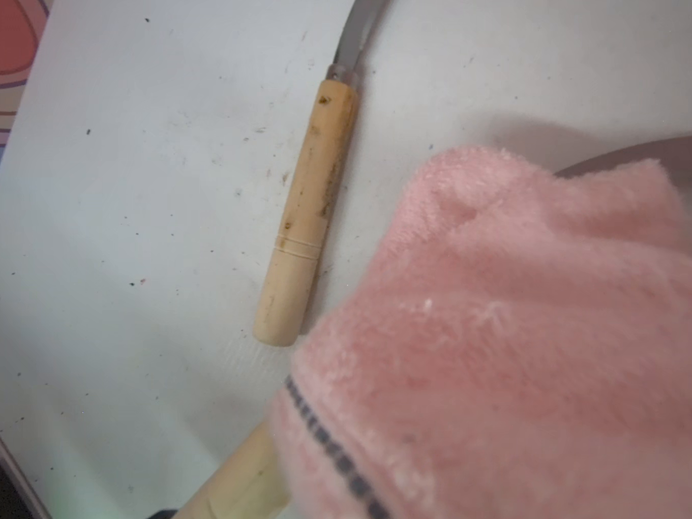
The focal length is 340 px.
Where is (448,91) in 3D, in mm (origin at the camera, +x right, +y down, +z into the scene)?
(51, -78, 164)

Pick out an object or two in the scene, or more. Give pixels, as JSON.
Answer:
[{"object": "rag", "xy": [568, 345]}]

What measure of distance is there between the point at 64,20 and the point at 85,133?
11.0cm

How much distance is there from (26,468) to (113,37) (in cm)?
33.4

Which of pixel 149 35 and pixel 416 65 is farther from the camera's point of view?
pixel 149 35

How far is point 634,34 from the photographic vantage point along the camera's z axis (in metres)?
0.130

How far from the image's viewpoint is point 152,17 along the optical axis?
0.272 metres

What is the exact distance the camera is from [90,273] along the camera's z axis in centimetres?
28.6

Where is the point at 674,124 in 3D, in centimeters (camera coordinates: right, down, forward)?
(13.1, -5.0, 12.3)

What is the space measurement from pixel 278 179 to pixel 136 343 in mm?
154

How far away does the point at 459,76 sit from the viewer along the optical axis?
0.162 m

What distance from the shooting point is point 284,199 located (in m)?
0.206

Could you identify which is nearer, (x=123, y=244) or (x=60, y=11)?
(x=123, y=244)

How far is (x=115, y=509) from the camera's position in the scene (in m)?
0.255

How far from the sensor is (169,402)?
238mm

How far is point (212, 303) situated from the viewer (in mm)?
226

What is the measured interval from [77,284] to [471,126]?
0.313 meters

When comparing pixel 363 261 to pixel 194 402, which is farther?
pixel 194 402
